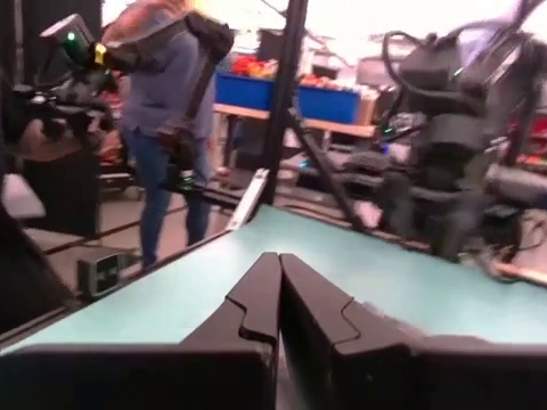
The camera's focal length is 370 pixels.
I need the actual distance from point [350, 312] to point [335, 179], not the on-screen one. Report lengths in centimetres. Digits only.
71.0
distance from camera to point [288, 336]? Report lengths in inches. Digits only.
3.4
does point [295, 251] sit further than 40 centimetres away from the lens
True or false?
true
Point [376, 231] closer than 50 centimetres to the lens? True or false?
false
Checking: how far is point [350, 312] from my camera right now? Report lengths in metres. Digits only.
0.070
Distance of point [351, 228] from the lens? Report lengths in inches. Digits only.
31.3
